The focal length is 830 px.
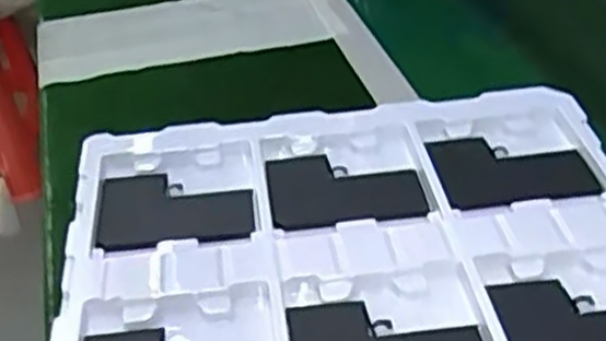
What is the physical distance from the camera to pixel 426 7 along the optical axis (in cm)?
115.7

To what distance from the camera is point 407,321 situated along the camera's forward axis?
40.9cm

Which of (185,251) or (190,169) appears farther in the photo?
(190,169)

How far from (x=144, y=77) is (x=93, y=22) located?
0.342 feet

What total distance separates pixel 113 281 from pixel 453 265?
6.95 inches

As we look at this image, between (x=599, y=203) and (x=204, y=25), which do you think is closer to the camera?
(x=599, y=203)

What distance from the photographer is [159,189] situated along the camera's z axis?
0.51 meters

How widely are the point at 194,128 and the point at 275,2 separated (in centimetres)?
45.9

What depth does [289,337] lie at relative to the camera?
406mm

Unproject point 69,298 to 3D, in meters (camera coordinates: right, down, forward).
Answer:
(-0.120, 0.066, 0.425)

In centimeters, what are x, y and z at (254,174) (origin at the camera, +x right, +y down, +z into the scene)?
(-3.0, 0.2, 51.6)

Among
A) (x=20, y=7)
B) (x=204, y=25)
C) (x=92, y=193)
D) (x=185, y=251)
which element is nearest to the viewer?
(x=185, y=251)

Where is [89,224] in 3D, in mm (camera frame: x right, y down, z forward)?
(-122, 31, 472)

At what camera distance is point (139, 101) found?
84.3 cm

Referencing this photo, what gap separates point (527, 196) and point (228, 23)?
532 millimetres

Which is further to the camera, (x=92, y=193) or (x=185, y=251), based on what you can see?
(x=92, y=193)

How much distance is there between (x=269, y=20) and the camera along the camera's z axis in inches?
36.36

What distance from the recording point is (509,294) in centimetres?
42.1

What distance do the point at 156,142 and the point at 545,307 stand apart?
257mm

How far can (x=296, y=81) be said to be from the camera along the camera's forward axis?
88.5 cm

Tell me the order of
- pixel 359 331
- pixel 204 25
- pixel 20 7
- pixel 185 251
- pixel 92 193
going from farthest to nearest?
pixel 20 7
pixel 204 25
pixel 92 193
pixel 185 251
pixel 359 331

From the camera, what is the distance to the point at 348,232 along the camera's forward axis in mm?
458

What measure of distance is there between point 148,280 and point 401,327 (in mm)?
132
